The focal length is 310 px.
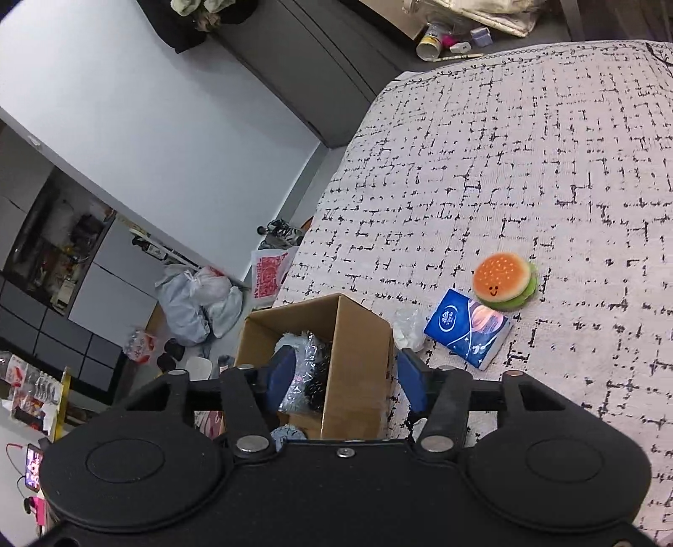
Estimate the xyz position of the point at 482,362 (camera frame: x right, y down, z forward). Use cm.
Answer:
(11.7, 7.2, 24.5)

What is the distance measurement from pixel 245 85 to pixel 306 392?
1558mm

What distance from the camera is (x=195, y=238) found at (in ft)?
4.147

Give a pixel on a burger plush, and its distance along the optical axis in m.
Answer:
(502, 275), 0.253 m

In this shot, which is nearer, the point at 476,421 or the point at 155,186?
the point at 476,421

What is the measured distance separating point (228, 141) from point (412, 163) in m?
1.173

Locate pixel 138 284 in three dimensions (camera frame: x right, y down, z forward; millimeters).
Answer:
(-1620, 51, 2070)

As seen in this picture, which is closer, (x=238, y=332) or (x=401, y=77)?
(x=401, y=77)

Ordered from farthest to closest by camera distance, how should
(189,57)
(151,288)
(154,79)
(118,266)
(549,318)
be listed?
(151,288), (118,266), (189,57), (154,79), (549,318)

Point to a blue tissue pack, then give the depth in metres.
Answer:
(466, 327), 0.265 metres

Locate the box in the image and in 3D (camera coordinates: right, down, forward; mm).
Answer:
(357, 336), at (10, 52, 279)

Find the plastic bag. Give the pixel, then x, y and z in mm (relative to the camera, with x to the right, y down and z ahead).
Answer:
[307,374], at (-38, 94, 296)

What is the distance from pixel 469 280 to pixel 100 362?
3.135 meters

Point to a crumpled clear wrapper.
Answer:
(407, 325)

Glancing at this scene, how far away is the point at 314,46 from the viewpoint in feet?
3.554

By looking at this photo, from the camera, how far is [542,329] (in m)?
0.232

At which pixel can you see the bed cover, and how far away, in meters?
(525,160), 0.317 meters

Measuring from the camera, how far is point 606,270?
0.206m

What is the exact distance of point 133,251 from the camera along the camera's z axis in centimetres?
201.5

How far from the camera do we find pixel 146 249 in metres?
1.399

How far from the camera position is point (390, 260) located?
395 mm

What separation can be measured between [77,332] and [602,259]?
3210mm

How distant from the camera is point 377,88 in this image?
1209 mm
